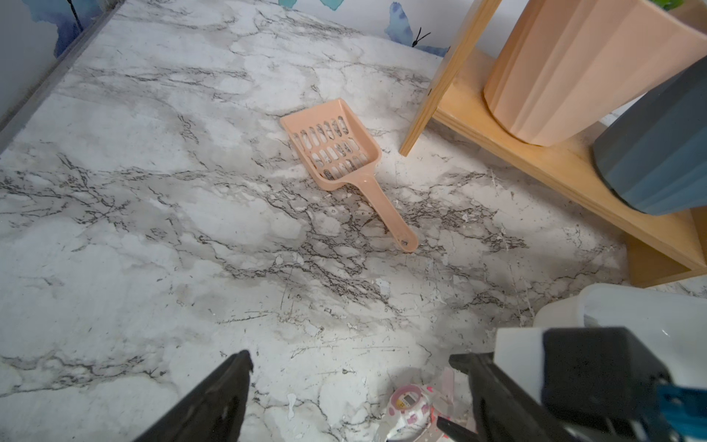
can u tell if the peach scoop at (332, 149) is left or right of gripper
Left, as far as I can tell.
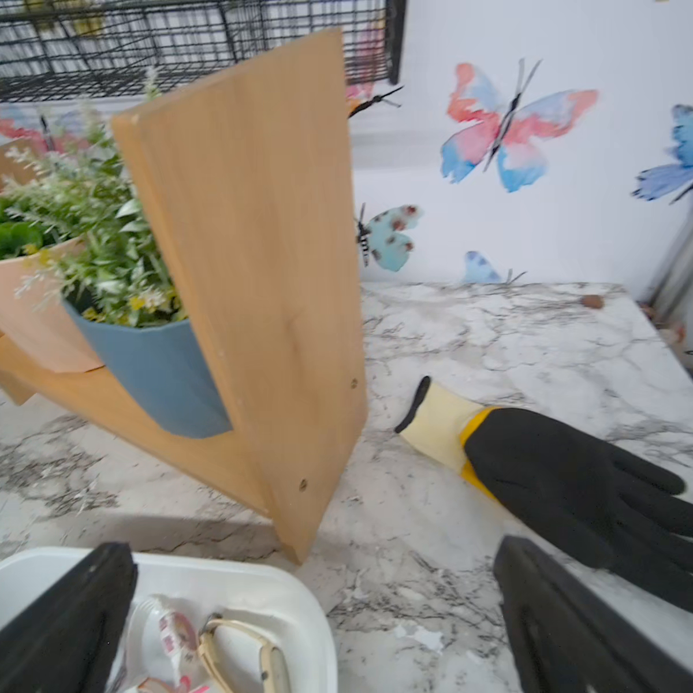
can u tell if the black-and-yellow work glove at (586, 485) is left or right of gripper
Right, as far as I can tell.
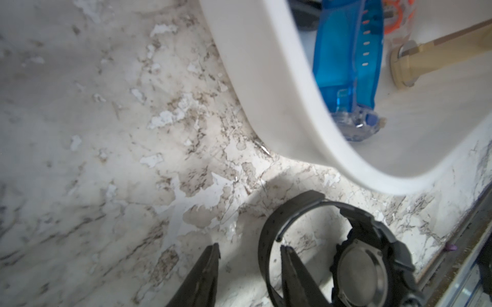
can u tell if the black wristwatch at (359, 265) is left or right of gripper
Right, as far as I can tell.
